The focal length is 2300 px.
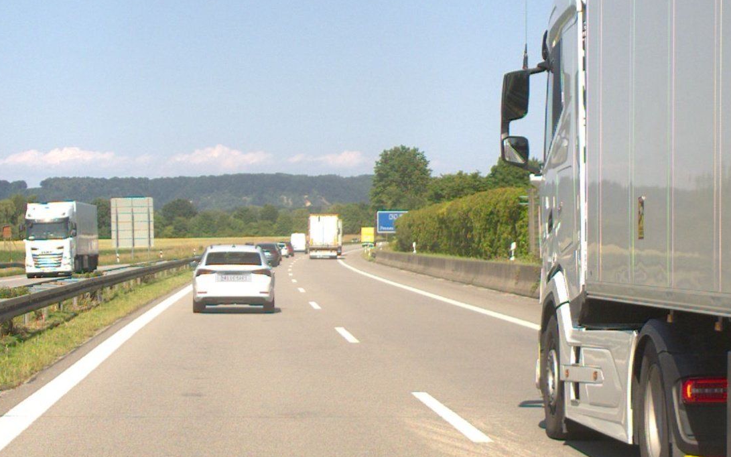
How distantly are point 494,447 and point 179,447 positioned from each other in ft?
7.42

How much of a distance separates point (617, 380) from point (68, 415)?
577cm

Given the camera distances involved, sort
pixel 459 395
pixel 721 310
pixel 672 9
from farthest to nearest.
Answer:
pixel 459 395
pixel 672 9
pixel 721 310

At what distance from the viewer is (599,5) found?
16.0 metres

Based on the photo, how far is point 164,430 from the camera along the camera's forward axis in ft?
58.6

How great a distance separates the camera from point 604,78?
52.4 ft

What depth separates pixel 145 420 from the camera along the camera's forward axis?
1875cm

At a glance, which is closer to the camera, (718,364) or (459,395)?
(718,364)

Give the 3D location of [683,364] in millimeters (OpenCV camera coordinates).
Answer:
(1806, 766, 13149)

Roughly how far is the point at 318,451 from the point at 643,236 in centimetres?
328

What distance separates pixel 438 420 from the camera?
1890 cm

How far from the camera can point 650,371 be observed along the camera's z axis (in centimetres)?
1408

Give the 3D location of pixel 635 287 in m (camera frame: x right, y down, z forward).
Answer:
(1.68, 0.36, 14.38)

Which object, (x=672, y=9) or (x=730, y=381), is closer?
(x=730, y=381)

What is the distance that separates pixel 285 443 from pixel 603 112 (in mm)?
3318

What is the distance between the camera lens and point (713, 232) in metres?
12.0

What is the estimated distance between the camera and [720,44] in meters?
11.8

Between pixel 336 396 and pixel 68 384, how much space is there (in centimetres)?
333

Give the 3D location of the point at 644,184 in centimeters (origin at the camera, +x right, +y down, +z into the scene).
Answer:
(169, -26, 1405)

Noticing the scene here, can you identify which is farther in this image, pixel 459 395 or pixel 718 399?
pixel 459 395

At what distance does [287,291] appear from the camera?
46675 millimetres

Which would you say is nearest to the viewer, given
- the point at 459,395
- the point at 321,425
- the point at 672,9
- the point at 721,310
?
the point at 721,310

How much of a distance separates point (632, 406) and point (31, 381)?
10197mm
